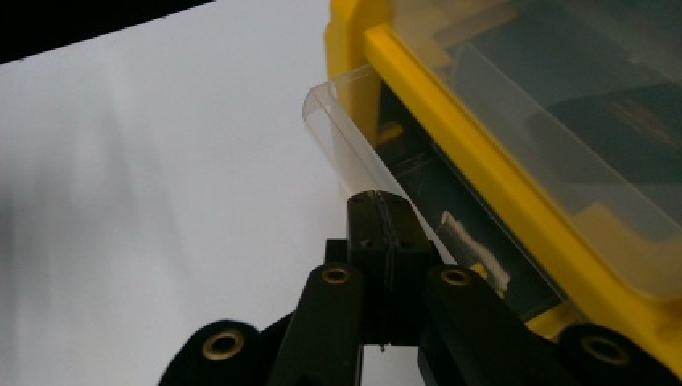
How far is pixel [299, 71] from where the picture was taken? A rough figure will do.
29 cm
In this picture, how far from the camera is pixel [435, 259]? A rough figure will do.
8 cm
Work out how far pixel [34, 179] is from the camera's viewpoint. A rough figure will do.
25 cm
Which one's nearer, pixel [565, 271] or pixel [185, 74]?
Pixel [565, 271]
closest to cam between pixel [208, 49] and pixel [375, 47]?
Pixel [375, 47]
Pixel [565, 271] from pixel [435, 259], distance? A rough figure will do.
4 cm
